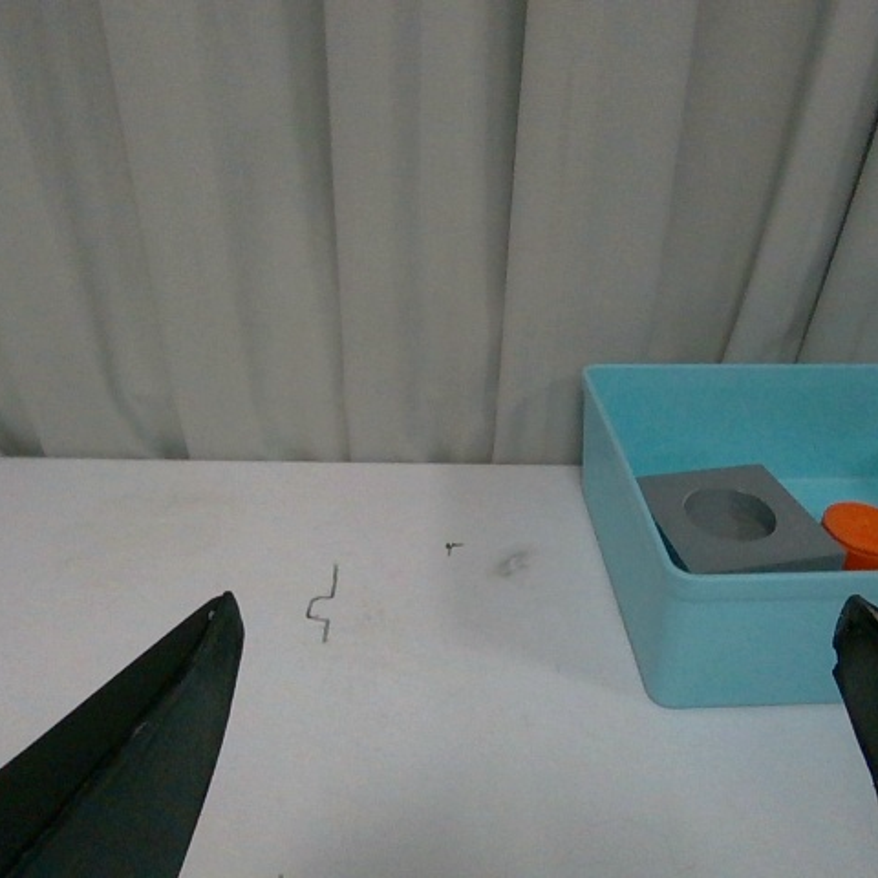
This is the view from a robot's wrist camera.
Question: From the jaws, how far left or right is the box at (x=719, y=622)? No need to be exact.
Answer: Estimate: 12 cm to the right.

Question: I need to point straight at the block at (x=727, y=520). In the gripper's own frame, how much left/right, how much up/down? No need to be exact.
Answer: Move the gripper 15 cm to the right and 18 cm down.

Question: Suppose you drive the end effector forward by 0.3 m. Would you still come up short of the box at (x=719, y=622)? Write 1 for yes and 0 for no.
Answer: 0

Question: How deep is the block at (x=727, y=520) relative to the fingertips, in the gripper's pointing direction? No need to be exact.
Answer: Looks like 27 cm.

